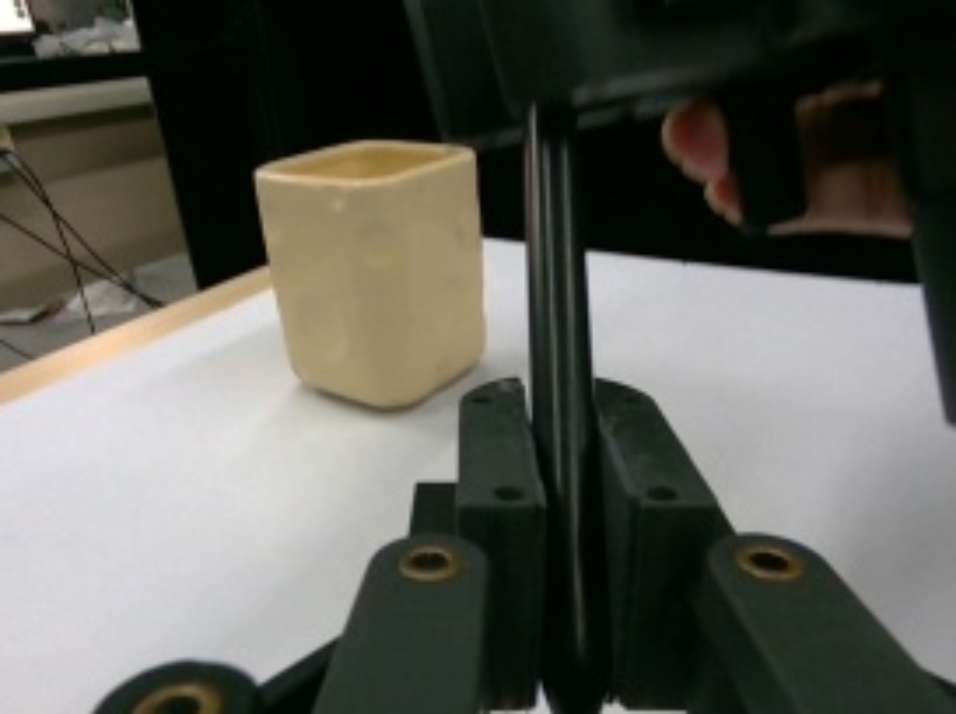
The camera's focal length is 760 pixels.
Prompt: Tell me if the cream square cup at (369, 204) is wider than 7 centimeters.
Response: Yes.

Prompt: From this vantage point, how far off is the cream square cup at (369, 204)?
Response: It's roughly 31.1 centimeters from the lens.

